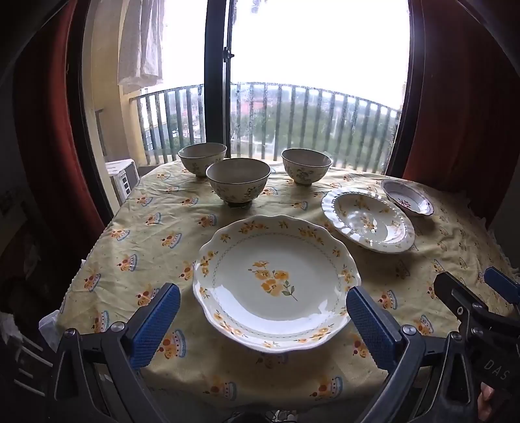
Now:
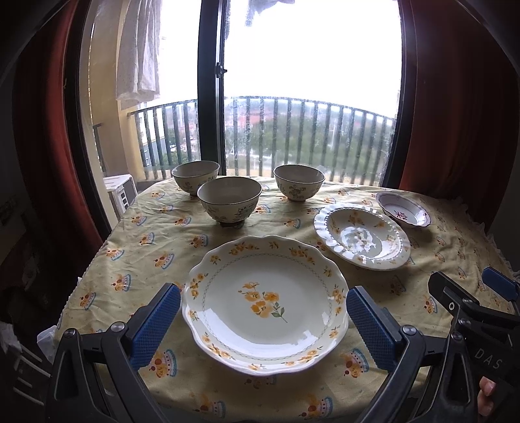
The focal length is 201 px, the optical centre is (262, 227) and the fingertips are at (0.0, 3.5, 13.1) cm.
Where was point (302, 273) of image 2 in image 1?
[311, 253]
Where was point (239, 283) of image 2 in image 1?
[249, 261]
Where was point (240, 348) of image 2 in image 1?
[252, 325]
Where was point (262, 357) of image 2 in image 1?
[275, 334]
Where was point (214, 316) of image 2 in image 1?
[225, 293]
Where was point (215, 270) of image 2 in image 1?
[225, 248]
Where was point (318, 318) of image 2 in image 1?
[328, 296]
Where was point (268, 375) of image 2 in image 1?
[280, 352]
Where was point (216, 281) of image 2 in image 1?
[226, 259]
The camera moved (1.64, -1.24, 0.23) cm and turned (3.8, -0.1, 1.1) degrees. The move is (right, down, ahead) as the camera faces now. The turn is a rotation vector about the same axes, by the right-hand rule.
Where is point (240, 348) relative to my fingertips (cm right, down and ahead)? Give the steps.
In image 1: (252, 325)
Lens distortion: too large to triangulate
Estimated depth ~ 19.9 cm
Right of the camera ~ -2.5 cm
Down from the camera ~ 13.9 cm
Offset = (right, down, depth) - fingertips = (-2.5, 13.9, 19.9) - (0.0, 3.5, 13.1) = (-2.5, 10.4, 6.8) cm
Between the fingers? no
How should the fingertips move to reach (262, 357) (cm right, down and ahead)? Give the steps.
In image 1: (275, 334)
Lens distortion: too large to triangulate
Estimated depth ~ 18.8 cm
Right of the camera ~ 0.1 cm
Down from the camera ~ 14.4 cm
Offset = (right, down, depth) - fingertips = (0.1, 14.4, 18.8) - (0.0, 3.5, 13.1) = (0.1, 10.9, 5.7) cm
Between the fingers? no
